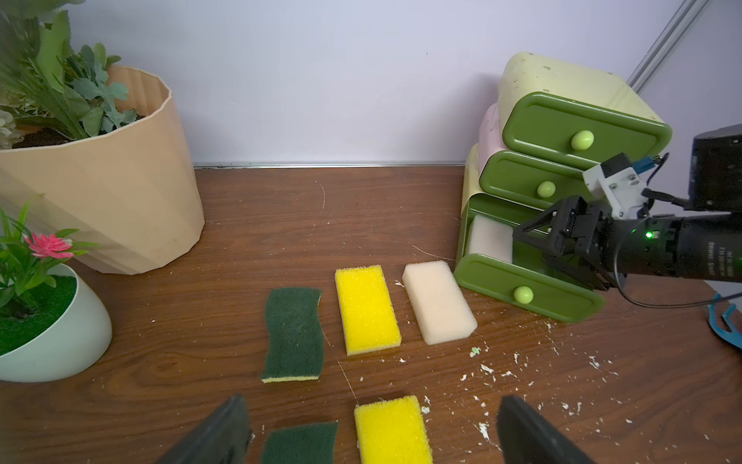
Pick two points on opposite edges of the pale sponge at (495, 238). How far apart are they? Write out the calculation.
True size ≈ 7.6 cm
Edges: (469, 233), (512, 242)
Size in pixels = √((512 - 469)² + (242 - 233)²) = 44 px
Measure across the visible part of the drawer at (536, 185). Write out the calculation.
True size ≈ 7.5 cm
Edges: (531, 206), (544, 159)
Size in pixels = √((544 - 531)² + (206 - 159)²) = 49 px
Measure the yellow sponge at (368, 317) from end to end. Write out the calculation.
True size ≈ 11.1 cm
Edges: (361, 267), (374, 350)
Size in pixels = √((374 - 361)² + (350 - 267)²) = 84 px
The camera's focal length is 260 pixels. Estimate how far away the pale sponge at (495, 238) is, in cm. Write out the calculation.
Distance = focal length · true size / size in pixels = 260 · 7.6 / 44 = 44.9 cm
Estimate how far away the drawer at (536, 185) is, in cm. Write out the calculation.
Distance = focal length · true size / size in pixels = 260 · 7.5 / 49 = 39.8 cm
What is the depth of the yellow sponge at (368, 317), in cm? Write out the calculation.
Distance = focal length · true size / size in pixels = 260 · 11.1 / 84 = 34.4 cm
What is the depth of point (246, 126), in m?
0.50
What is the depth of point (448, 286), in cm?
38.2
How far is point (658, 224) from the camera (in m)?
0.26
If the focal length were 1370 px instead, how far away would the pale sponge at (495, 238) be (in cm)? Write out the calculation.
Distance = focal length · true size / size in pixels = 1370 · 7.6 / 44 = 236.6 cm
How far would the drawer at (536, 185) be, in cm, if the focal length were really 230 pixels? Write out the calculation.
Distance = focal length · true size / size in pixels = 230 · 7.5 / 49 = 35.2 cm
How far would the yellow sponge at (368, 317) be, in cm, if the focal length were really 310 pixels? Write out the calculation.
Distance = focal length · true size / size in pixels = 310 · 11.1 / 84 = 41.0 cm
